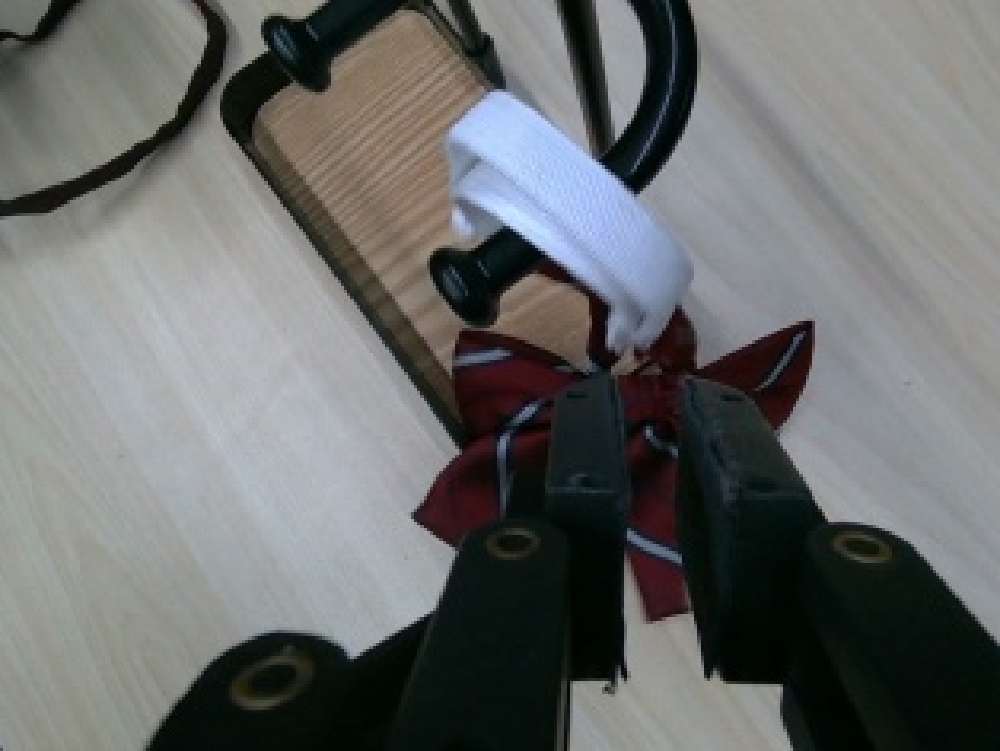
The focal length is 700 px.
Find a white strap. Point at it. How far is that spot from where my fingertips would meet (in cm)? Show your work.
Where the fingertips would meet: at (633, 421), depth ≈ 11.2 cm
White strap: at (568, 198), depth ≈ 9.7 cm
Ahead = object depth − fingertip depth = 9.7 − 11.2 = -1.5 cm
Right of the fingertips ≈ -1.0 cm
Down from the fingertips ≈ -3.2 cm
Distance = √(ahead² + right² + down²) = √((-1.5)² + (-1.0)² + (-3.2)²) = 3.7 cm
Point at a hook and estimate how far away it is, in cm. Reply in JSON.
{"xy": [670, 81], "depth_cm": 10.1}
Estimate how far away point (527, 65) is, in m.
0.310
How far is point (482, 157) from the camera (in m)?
0.102
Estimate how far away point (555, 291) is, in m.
0.286
